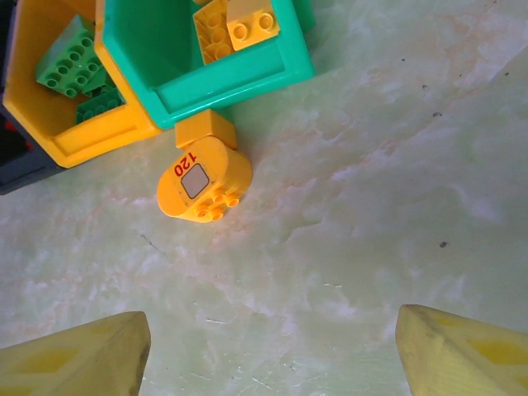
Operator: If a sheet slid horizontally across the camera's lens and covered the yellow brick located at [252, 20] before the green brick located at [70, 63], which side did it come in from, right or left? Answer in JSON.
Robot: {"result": "right"}
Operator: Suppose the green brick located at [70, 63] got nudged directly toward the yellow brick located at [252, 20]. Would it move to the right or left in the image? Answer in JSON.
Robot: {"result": "right"}
